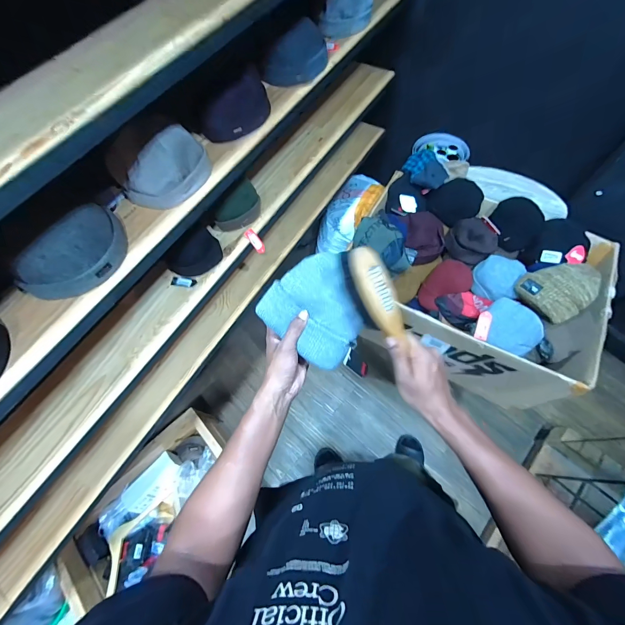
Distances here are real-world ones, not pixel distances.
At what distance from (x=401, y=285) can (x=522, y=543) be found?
66.0 cm

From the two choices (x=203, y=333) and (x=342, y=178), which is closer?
(x=203, y=333)

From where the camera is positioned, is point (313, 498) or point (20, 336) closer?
point (313, 498)

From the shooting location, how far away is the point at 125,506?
119.4 centimetres

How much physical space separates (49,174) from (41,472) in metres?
0.643

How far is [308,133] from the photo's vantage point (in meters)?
1.071

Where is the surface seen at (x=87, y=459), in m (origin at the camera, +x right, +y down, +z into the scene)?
(-0.656, 0.430, 0.894)

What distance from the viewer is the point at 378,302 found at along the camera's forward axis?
1.337 ft

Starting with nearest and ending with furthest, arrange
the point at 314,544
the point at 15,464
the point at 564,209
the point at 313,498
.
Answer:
the point at 314,544
the point at 313,498
the point at 15,464
the point at 564,209

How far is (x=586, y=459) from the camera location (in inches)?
46.43

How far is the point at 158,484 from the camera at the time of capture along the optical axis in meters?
1.220

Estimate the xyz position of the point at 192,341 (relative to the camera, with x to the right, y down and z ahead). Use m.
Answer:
(-0.396, 0.096, 1.010)

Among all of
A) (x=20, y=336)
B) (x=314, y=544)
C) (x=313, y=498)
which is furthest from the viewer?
(x=20, y=336)

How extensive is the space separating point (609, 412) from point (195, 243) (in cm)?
191.3

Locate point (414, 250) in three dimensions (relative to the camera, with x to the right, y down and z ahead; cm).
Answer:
(30.8, -18.6, 92.2)

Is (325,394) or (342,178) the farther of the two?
(325,394)

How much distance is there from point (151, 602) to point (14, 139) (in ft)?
1.872

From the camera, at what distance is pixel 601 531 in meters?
0.808

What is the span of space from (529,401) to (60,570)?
1.644m

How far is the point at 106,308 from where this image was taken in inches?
23.47

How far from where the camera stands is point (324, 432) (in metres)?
1.468

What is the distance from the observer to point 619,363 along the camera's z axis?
1.535 m

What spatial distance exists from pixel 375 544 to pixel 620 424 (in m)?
1.762
